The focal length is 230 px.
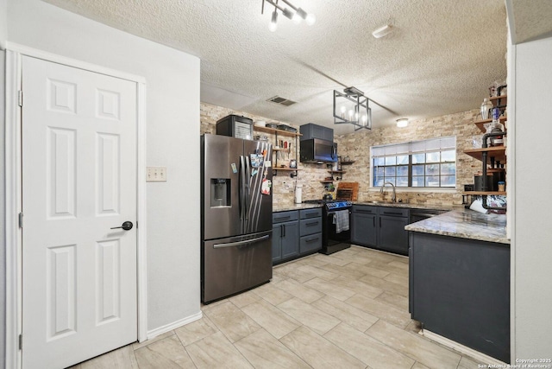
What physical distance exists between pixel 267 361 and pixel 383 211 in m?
3.49

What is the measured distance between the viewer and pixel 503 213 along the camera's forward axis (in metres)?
2.62

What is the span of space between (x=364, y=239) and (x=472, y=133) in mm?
2657

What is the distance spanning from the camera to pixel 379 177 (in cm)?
524

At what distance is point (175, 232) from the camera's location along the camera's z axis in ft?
6.98

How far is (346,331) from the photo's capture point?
202 cm

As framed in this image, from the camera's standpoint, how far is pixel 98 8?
5.40 feet

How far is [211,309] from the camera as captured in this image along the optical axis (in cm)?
242

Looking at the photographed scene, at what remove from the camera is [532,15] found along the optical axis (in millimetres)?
1160

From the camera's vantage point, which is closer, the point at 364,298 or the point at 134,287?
the point at 134,287

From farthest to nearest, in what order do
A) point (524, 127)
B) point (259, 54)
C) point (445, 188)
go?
point (445, 188), point (259, 54), point (524, 127)

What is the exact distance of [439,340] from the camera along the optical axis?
6.18 ft

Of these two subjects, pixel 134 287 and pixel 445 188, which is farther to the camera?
pixel 445 188

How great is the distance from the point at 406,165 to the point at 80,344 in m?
5.52

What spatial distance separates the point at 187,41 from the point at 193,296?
238 cm

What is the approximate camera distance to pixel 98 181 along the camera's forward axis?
1.77 meters

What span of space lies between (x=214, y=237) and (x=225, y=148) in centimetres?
100

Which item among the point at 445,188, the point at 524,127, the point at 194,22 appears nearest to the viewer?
the point at 524,127

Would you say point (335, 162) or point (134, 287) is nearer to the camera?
point (134, 287)

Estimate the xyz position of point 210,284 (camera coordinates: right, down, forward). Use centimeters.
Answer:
(-71, 109, 251)

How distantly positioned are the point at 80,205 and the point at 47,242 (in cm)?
30

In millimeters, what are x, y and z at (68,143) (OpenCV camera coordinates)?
(-1493, -298, 1653)

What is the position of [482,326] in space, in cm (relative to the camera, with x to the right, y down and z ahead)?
(152, 104, 169)
